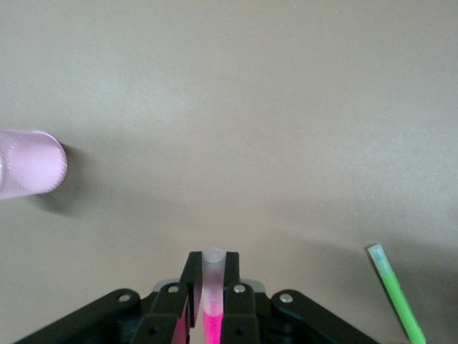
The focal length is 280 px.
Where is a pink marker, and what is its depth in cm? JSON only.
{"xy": [213, 259], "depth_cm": 15.2}
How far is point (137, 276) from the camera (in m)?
0.363
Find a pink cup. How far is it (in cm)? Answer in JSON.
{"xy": [32, 155], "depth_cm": 30.4}
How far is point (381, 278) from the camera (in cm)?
33.6
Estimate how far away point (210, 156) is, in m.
0.341
